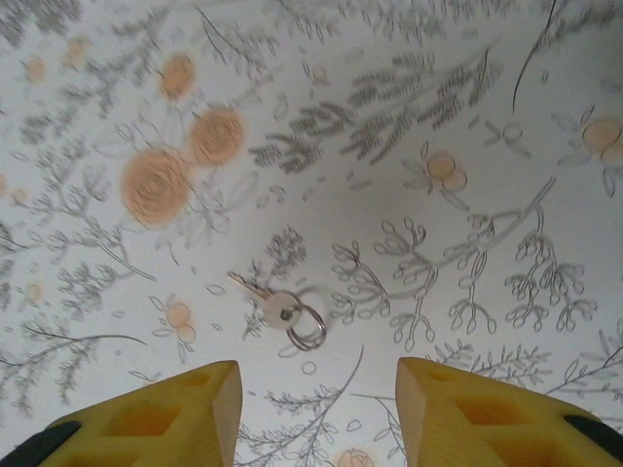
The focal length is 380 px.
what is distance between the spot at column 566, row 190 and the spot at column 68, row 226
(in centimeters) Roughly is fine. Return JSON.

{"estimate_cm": 24}

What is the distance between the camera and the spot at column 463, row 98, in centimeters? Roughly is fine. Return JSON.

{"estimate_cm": 15}

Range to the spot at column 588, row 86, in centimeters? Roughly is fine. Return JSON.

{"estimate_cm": 14}

